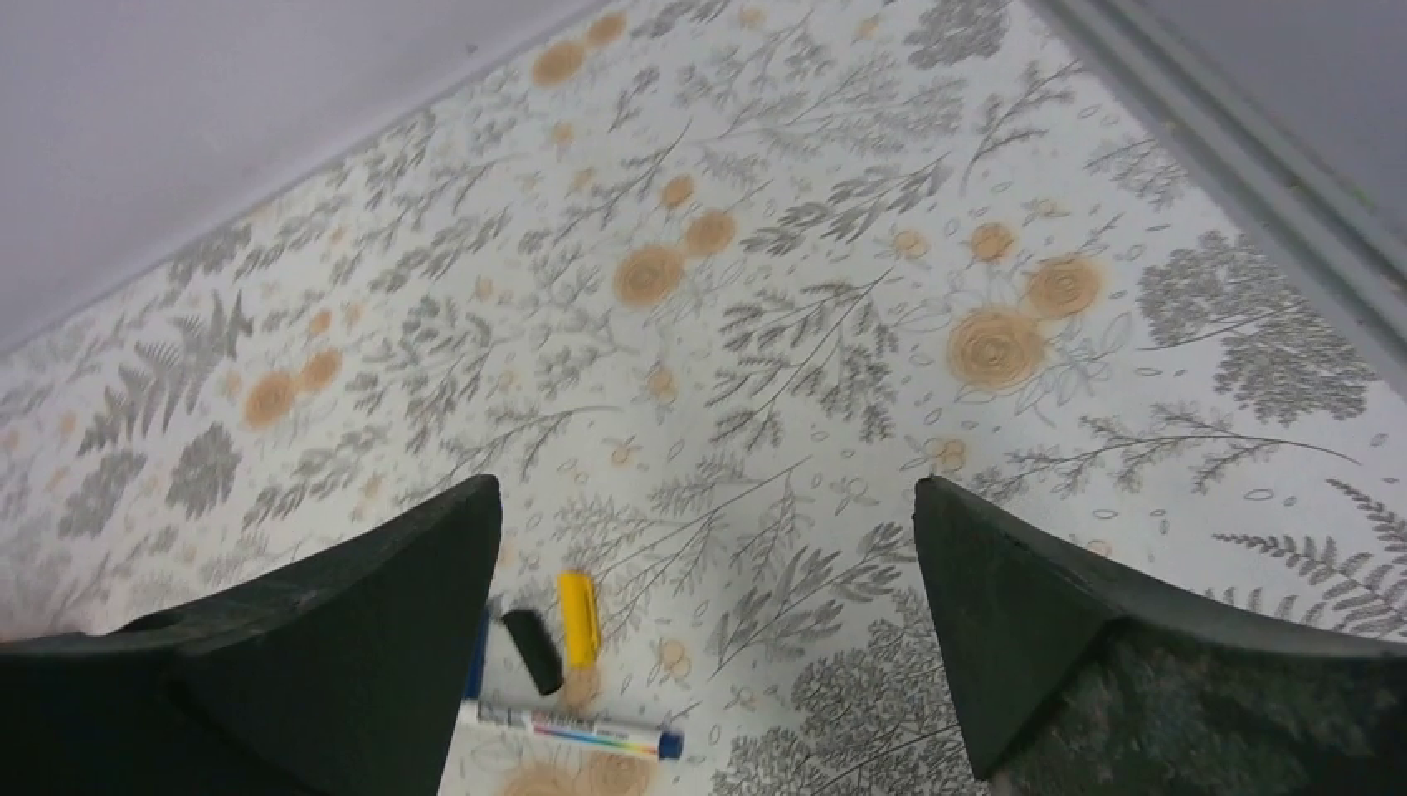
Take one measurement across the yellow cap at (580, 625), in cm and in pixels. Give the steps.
Real size ≈ 4.0 cm
Edge pixels: (574, 573), (586, 665)
Size in the image = √((586 − 574)² + (665 − 573)²) = 93 px
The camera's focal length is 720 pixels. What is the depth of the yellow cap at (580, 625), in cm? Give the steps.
Distance = focal length × real size / size in the image = 720 × 4.0 / 93 = 31.0 cm
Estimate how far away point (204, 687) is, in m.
0.063
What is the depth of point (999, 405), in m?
0.301
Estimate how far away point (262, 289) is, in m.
0.499
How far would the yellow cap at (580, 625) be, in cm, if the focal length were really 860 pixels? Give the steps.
Distance = focal length × real size / size in the image = 860 × 4.0 / 93 = 37.0 cm
